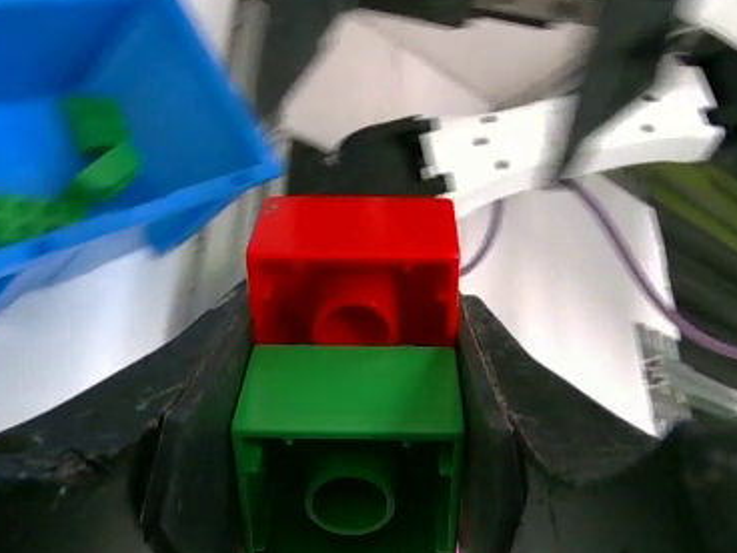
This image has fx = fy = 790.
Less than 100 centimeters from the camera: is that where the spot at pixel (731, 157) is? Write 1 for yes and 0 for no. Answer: 1
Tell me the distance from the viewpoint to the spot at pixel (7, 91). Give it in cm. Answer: approx. 51.0 centimeters
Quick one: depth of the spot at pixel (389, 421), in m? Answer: approx. 0.108 meters
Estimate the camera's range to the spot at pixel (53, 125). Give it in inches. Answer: approx. 21.2 inches
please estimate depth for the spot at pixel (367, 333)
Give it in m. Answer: approx. 0.123 meters
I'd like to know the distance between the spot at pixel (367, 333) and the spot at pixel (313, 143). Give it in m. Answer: approx. 0.586 meters
